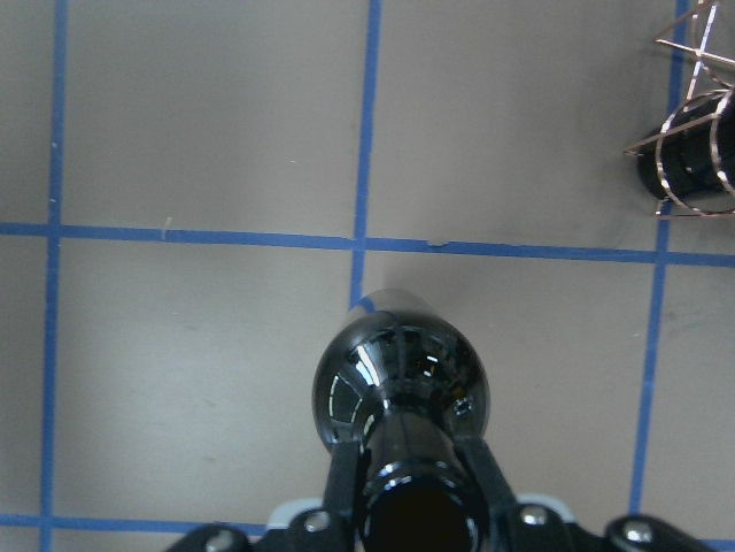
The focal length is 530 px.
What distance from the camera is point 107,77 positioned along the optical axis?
16.17 inches

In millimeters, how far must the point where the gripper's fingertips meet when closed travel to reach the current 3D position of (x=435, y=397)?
35

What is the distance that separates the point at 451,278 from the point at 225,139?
210 mm

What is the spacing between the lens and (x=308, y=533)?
10.8 cm

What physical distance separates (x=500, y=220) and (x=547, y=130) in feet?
0.261

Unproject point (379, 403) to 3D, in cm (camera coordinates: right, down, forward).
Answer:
(0.2, 4.5, 18.2)

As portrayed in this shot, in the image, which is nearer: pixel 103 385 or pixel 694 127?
pixel 694 127

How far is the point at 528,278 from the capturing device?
16.82 inches

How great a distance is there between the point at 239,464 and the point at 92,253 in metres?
0.205

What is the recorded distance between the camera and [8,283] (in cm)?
41.9

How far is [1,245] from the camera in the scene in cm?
41.7

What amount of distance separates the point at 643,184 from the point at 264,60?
12.42 inches

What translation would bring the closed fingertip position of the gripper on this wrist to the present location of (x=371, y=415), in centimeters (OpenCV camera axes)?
(-1.2, -1.2, 1.9)

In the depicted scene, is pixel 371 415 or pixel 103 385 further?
pixel 103 385

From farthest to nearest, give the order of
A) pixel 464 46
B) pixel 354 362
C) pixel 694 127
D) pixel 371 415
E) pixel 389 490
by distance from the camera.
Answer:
1. pixel 464 46
2. pixel 694 127
3. pixel 354 362
4. pixel 371 415
5. pixel 389 490

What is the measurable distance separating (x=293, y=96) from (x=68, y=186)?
191 millimetres

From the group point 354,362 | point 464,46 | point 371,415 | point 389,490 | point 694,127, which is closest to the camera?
point 389,490

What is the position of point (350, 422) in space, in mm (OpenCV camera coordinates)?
(-9, 55, 196)

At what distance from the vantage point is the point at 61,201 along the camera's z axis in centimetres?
41.6

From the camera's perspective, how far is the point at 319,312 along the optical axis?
0.426 m

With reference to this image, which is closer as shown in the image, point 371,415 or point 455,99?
point 371,415

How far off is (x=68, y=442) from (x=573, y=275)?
1.413ft

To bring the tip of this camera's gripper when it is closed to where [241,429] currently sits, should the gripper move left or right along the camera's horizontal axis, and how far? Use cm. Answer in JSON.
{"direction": "left", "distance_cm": 11.8}

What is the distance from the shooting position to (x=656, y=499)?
1.447 feet

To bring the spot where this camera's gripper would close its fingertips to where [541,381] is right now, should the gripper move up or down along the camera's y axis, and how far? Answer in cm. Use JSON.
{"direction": "down", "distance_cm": 2.9}

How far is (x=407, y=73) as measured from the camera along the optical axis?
415mm

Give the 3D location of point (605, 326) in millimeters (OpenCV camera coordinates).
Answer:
(188, 44, 431)
